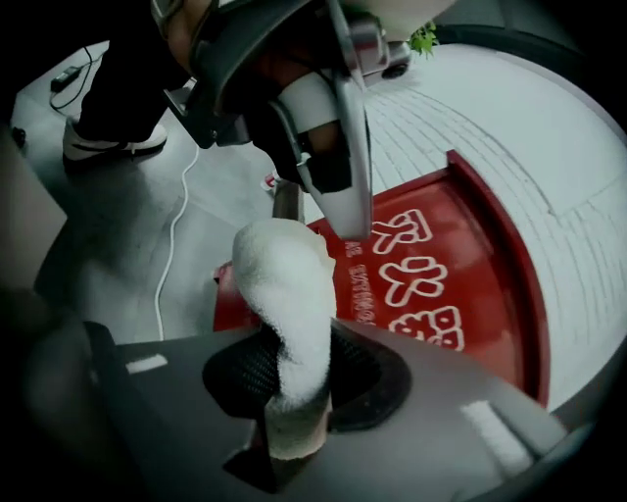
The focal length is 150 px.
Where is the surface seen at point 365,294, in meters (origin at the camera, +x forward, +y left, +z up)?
(0.157, -0.062, -0.054)

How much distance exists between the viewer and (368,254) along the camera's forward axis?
17.2cm

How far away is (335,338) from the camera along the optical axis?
0.271 ft

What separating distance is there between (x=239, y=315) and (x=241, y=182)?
1.828 ft

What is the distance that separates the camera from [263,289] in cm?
8.0

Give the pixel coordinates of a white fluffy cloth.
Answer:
(289, 294)

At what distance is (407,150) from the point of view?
463 mm

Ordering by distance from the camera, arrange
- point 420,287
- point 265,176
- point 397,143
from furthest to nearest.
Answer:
1. point 265,176
2. point 397,143
3. point 420,287

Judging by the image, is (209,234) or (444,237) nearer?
(444,237)

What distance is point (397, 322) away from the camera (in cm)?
12.9

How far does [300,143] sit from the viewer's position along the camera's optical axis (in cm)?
6.1

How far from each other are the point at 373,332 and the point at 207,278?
0.435 meters

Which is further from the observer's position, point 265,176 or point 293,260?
point 265,176

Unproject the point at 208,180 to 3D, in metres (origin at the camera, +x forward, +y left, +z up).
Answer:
(0.441, 0.369, 0.237)

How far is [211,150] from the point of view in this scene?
1.547 ft

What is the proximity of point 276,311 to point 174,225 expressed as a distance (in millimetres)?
434

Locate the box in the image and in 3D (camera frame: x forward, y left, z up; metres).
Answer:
(441, 283), at (0.119, -0.131, -0.037)

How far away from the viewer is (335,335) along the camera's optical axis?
8.4 cm

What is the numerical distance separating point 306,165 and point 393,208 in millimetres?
161
